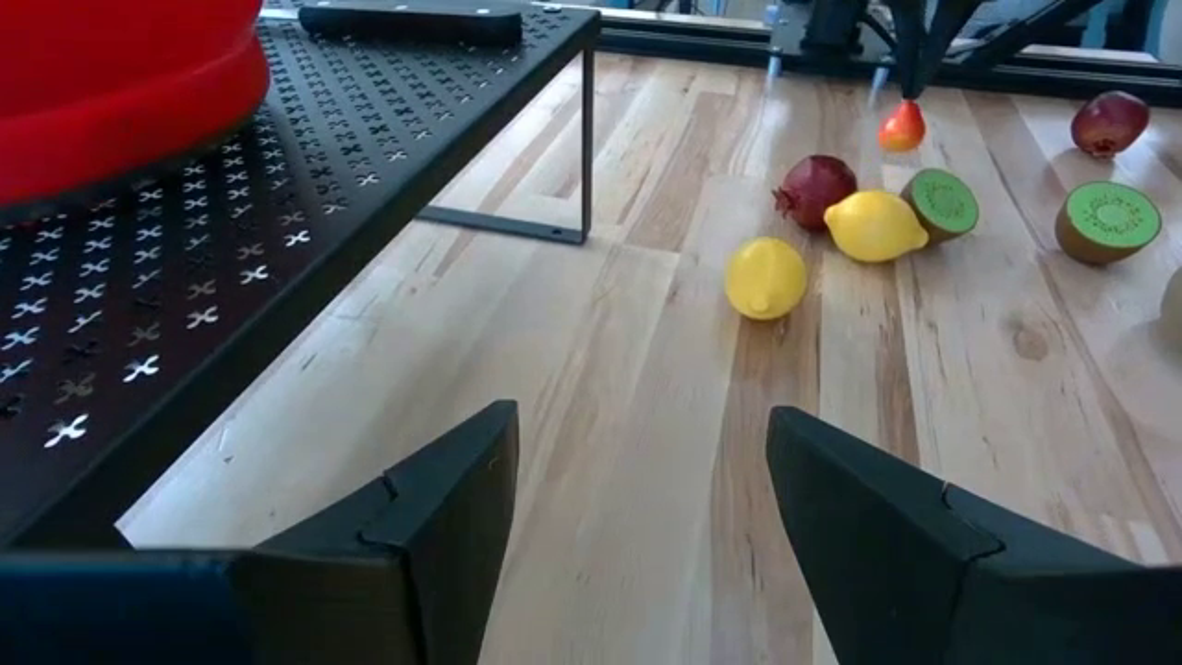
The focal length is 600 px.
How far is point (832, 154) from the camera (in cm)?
49.1
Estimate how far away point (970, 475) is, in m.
0.26
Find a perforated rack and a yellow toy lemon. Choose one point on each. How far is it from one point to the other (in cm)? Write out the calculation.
Perforated rack: pixel (167, 285), depth ≈ 13.7 cm
Yellow toy lemon: pixel (765, 268), depth ≈ 31.7 cm
Gap across the image ≈ 19.1 cm
Depth gap = 31.7 - 13.7 = 18.0 cm
Total distance = √(gap across the image² + depth gap²) = √(19.1² + 18.0²) = 26.2 cm
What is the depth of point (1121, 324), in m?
0.34
